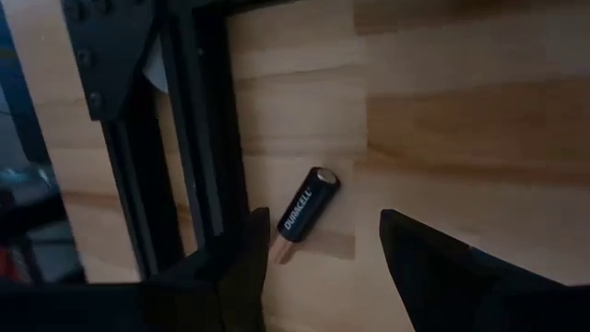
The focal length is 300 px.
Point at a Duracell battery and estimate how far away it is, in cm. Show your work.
Pixel: (320, 185)
Opposite edges: (288, 208), (314, 223)
Apparent span = sqrt((314 - 288)**2 + (223 - 208)**2) = 30 px
Actual span ~ 1.3 cm
Distance from the camera = focal length * actual span / apparent span = 300 * 1.3 / 30 = 13.0 cm
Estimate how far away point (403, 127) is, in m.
0.11
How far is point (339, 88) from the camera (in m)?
0.11
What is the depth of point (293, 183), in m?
0.13
